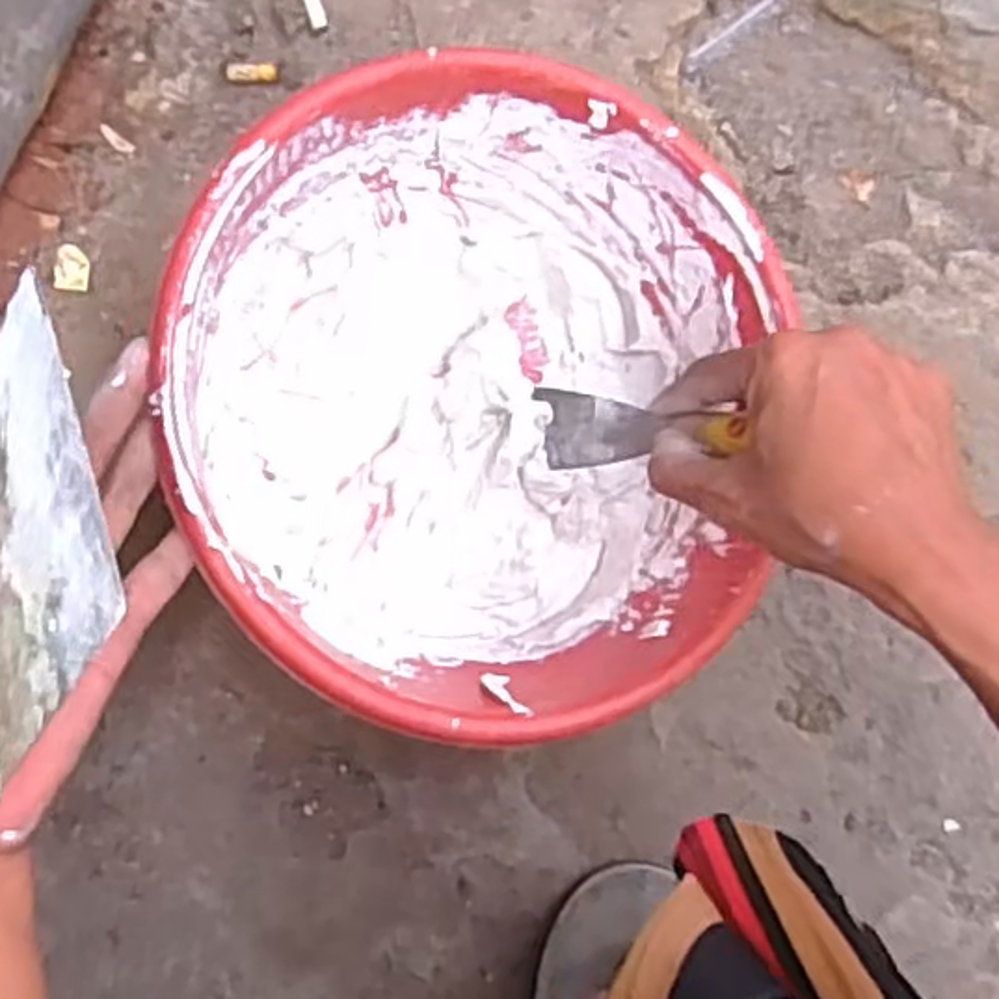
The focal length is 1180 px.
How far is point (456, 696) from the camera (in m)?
0.42
